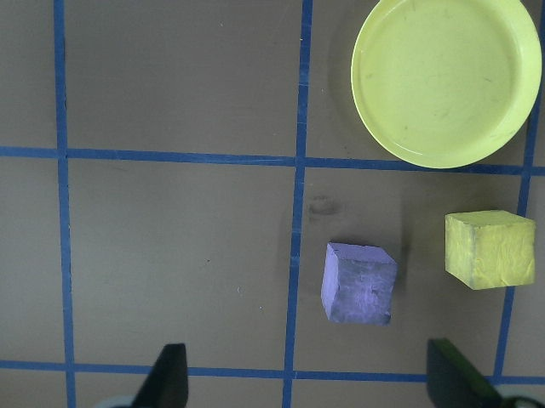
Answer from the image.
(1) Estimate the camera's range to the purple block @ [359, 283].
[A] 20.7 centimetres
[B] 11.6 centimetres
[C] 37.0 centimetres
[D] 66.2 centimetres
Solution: [C]
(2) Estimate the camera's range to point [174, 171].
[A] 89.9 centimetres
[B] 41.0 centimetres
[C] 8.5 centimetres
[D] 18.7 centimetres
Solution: [B]
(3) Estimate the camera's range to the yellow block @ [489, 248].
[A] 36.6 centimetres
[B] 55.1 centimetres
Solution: [A]
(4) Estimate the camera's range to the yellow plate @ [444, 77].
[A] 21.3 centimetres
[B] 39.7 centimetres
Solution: [B]
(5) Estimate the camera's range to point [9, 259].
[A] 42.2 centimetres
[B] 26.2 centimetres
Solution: [A]
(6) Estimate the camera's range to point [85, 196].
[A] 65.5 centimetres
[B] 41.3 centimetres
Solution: [B]
